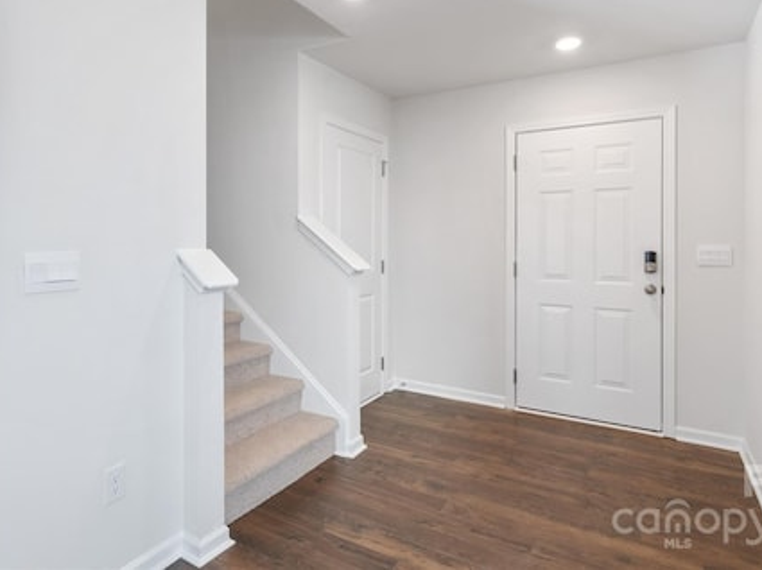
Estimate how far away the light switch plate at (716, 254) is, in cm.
305.7
